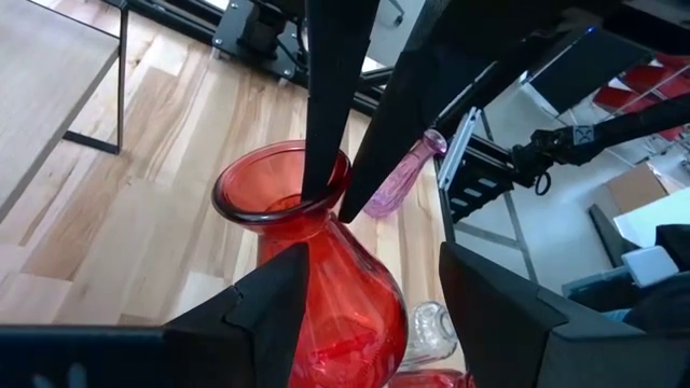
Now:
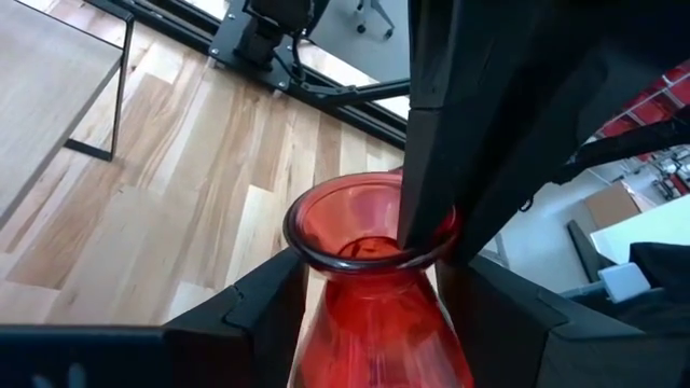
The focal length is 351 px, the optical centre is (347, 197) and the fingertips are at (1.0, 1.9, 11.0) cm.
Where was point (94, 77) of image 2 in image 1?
[92, 66]
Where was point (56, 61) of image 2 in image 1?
[53, 52]
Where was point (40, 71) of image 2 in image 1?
[37, 62]
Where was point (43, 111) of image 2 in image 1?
[42, 101]
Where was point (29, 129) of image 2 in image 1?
[28, 120]
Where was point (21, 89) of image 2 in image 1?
[19, 81]
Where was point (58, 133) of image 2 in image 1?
[57, 123]
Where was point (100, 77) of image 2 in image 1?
[99, 66]
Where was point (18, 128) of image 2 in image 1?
[17, 119]
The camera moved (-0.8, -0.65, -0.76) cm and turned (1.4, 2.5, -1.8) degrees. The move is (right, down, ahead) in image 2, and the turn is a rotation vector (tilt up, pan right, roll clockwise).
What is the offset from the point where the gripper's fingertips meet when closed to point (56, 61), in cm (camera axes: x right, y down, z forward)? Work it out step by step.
Match in image 1: (53, 52)
Lens distortion: small
Corrected for the turn = (53, 52) rotated by (-1.4, -2.5, 1.8) degrees = (34, 47)
Disparity in x = 34 − 56 = -22 px
Pixels from centre = 34 − 347 = -313 px
Depth = (focal length × move right − pixels from centre × move ahead) ÷ disparity = (351 × (-0.8) − (-313) × (-0.76)) ÷ (-22) = (-280.8 − 237.88) ÷ (-22) = -518.68 ÷ (-22) = 23.6 cm
Right of the camera ≈ -19.8 cm
Down from the camera ≈ -9.2 cm
Offset = (right, down, depth) − fingertips = (-19.8, -9.2, 23.6) − (1.0, 1.9, 11.0) = (-20.8, -11.1, 12.6) cm
Between the fingers? no
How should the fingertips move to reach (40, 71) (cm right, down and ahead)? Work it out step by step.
Match in image 1: (37, 62)
Lens distortion: small
Corrected for the turn = (37, 62) rotated by (-1.4, -2.5, 1.8) degrees = (16, 56)
Disparity in x = 16 − 40 = -24 px
Pixels from centre = 16 − 347 = -331 px
Depth = (focal length × move right − pixels from centre × move ahead) ÷ disparity = (351 × (-0.8) − (-331) × (-0.76)) ÷ (-24) = (-280.8 − 251.56) ÷ (-24) = -532.36 ÷ (-24) = 22.2 cm
Right of the camera ≈ -19.7 cm
Down from the camera ≈ -8.1 cm
Offset = (right, down, depth) − fingertips = (-19.7, -8.1, 22.2) − (1.0, 1.9, 11.0) = (-20.7, -10.0, 11.2) cm
Between the fingers? no
